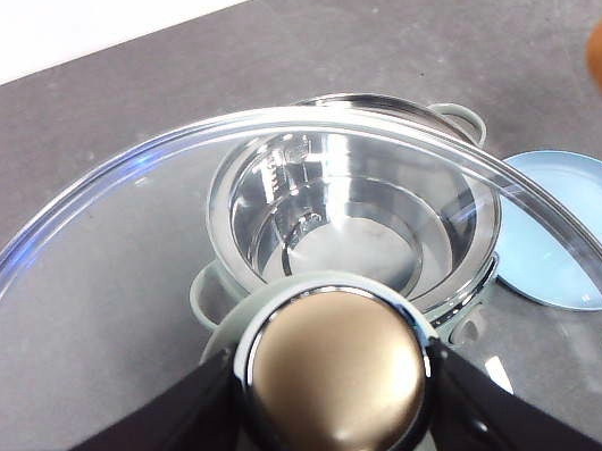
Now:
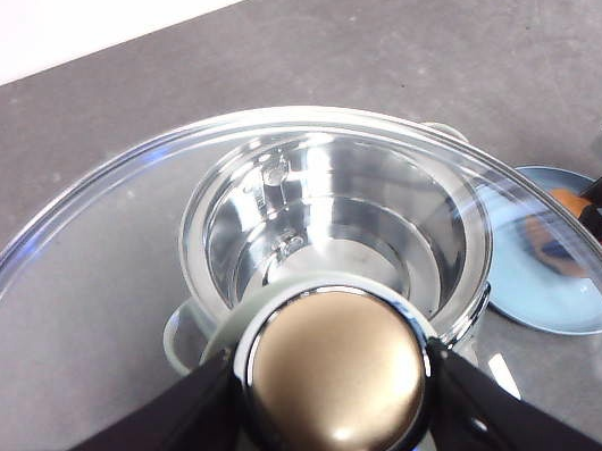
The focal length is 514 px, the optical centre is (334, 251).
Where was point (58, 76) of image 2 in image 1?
[93, 63]
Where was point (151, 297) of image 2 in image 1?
[178, 267]
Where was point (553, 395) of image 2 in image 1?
[561, 367]
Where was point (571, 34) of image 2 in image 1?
[590, 26]
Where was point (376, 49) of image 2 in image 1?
[397, 39]
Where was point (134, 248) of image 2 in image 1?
[162, 222]
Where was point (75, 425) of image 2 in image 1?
[105, 381]
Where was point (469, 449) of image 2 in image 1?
on the gripper
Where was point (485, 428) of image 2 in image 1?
on the gripper
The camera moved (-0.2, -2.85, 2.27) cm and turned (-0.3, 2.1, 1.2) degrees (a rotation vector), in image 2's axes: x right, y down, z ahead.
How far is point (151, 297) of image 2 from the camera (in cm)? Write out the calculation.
Match in image 1: (178, 267)
Lens distortion: small
Without the rotation = (178, 267) rotated by (0.3, -2.1, -1.2) degrees = (158, 268)
Disparity in y = 268 - 297 = -29 px
Pixels from centre = 268 - 251 = 17 px
Depth = (focal length × move down - pixels from centre × move ahead) / disparity = (514 × (-2.85) - 17 × 2.27) / (-29) = (-1464.9 - 38.59) / (-29) = -1503.49 / (-29) = 51.8 cm
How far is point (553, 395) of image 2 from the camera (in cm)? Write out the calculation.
Match in image 1: (561, 367)
Lens distortion: small
Without the rotation = (561, 367) rotated by (0.3, -2.1, -1.2) degrees = (541, 358)
Disparity in y = 358 - 395 = -37 px
Pixels from centre = 358 - 251 = 107 px
Depth = (focal length × move down - pixels from centre × move ahead) / disparity = (514 × (-2.85) - 107 × 2.27) / (-37) = (-1464.9 - 242.89) / (-37) = -1707.79 / (-37) = 46.2 cm
